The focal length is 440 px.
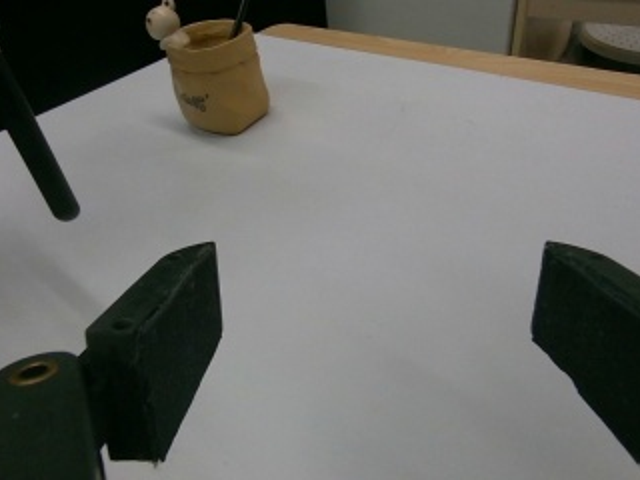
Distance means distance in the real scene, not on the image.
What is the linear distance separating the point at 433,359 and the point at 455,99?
263 millimetres

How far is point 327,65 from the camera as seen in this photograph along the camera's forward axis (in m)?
0.476

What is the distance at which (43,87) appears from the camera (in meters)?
0.954

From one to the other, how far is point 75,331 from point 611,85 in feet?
1.578

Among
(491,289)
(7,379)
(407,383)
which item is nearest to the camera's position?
(7,379)

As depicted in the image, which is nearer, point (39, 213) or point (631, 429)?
point (631, 429)

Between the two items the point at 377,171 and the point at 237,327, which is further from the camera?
the point at 377,171

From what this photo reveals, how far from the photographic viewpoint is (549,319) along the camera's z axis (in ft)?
0.298

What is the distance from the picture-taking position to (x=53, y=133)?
1.477ft

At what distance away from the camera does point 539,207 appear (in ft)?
0.871

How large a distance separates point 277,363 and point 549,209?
7.41 inches

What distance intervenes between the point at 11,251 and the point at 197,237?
0.137m

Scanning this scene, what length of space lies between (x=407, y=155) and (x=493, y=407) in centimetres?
20.0

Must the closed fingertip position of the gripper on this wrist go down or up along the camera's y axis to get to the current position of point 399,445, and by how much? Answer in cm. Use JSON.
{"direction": "down", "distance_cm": 7.8}

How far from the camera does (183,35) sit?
362 mm

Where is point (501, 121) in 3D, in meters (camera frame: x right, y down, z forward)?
(0.147, -0.096, 0.344)

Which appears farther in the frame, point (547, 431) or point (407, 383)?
point (407, 383)

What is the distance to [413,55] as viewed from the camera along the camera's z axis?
1.679 ft

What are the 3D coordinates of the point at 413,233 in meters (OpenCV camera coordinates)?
(0.058, -0.004, 0.266)

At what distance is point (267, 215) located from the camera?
30.0 centimetres

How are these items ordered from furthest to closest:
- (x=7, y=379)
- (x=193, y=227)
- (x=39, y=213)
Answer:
(x=39, y=213)
(x=193, y=227)
(x=7, y=379)

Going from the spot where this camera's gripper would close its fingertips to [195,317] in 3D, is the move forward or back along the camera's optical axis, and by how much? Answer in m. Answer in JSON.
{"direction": "back", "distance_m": 0.029}

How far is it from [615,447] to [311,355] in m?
0.132

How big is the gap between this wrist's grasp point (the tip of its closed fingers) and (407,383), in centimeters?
10.6

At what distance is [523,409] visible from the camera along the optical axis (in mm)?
179

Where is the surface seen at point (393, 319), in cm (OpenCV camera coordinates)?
(3.8, 4.1, 22.2)

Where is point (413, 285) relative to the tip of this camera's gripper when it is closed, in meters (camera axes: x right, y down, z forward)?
(0.037, 0.018, 0.125)
